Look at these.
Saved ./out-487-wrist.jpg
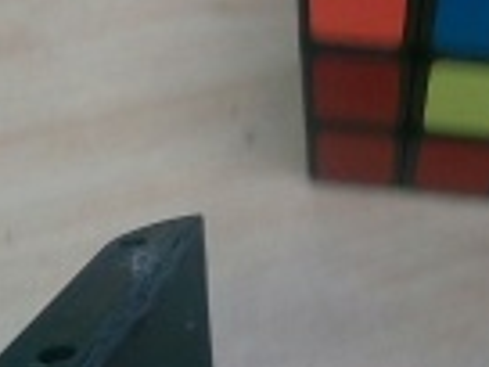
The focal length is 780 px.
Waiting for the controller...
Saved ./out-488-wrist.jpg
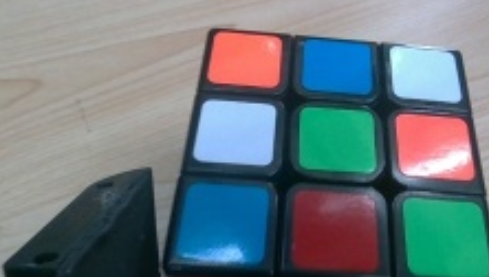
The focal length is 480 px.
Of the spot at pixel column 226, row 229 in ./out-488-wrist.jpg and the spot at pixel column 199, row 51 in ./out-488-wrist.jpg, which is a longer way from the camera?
The spot at pixel column 199, row 51 in ./out-488-wrist.jpg, I'd say.

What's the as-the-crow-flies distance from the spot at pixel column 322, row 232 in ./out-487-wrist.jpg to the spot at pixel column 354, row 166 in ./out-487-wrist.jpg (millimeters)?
I get 14mm.

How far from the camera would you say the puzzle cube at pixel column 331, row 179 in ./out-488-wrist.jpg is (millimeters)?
Estimated at 80mm.

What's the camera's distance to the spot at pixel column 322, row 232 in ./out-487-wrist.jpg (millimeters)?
Depth: 150mm.

